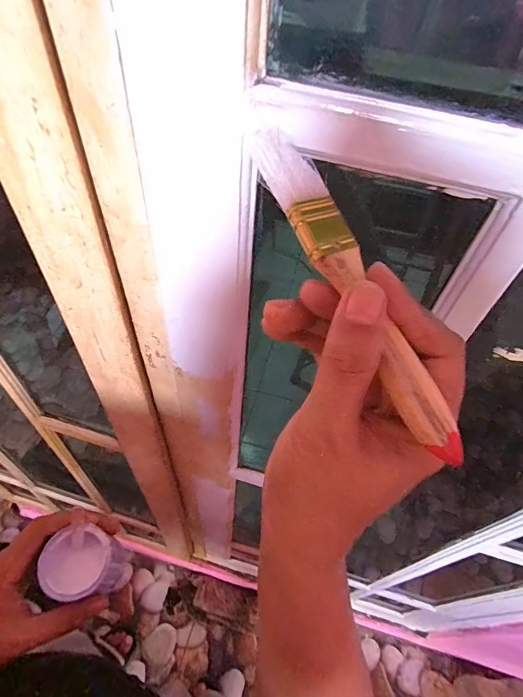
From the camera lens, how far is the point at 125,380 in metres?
0.414

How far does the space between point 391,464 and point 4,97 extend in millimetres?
267

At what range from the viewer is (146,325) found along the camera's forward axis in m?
0.344

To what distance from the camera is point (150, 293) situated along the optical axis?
0.307 meters

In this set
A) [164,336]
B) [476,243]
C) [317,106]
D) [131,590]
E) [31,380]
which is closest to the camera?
[317,106]

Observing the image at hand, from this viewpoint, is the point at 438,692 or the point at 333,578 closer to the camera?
the point at 333,578

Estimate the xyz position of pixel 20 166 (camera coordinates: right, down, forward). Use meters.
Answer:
(-0.147, -0.111, 0.239)

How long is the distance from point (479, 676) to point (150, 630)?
984mm

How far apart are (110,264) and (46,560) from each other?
0.816ft

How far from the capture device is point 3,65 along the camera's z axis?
19.5 centimetres

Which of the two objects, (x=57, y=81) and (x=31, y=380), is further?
(x=31, y=380)

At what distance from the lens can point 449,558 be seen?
1.979 ft

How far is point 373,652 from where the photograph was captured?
1.190 meters

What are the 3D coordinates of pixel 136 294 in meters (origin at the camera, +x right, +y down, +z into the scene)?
(-0.100, -0.043, 0.313)

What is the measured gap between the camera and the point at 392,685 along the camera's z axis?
1139 mm

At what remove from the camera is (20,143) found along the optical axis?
226 millimetres

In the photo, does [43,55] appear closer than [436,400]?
No

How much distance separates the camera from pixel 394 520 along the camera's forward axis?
137.8 centimetres

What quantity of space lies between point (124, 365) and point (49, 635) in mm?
229

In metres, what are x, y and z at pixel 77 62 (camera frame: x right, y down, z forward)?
(-0.089, -0.139, 0.191)

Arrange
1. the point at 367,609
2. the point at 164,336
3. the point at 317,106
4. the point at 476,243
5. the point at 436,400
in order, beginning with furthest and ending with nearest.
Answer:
the point at 367,609 > the point at 164,336 > the point at 476,243 > the point at 317,106 > the point at 436,400

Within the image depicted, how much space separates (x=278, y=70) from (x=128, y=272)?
0.175 meters

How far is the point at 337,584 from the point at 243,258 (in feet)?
0.637
